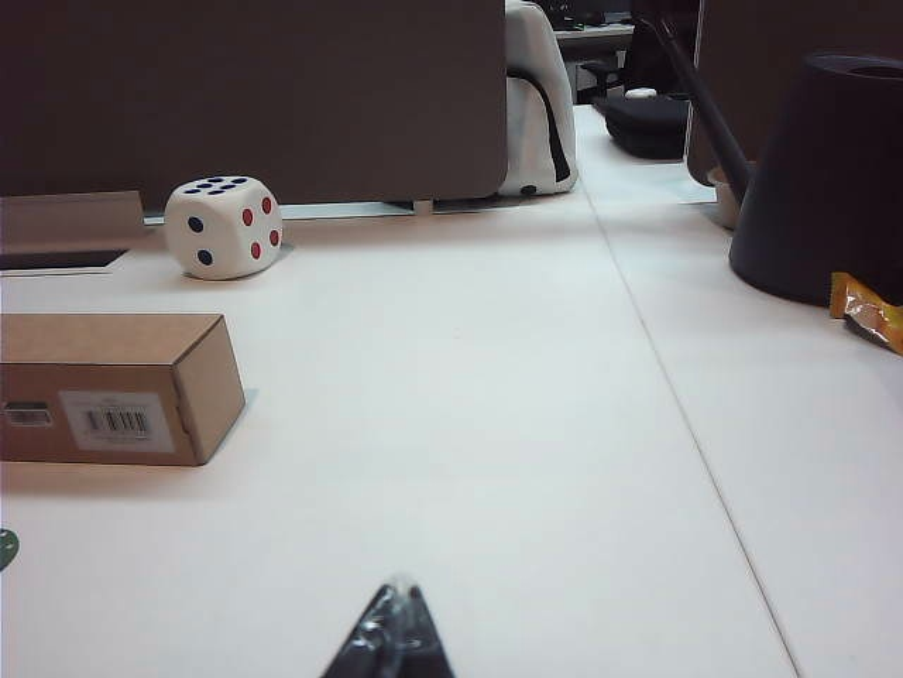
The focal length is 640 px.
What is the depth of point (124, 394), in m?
0.353
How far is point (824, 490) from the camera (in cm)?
32.5
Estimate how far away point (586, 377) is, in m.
0.428
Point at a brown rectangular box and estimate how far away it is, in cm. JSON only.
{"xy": [99, 389], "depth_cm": 35.3}
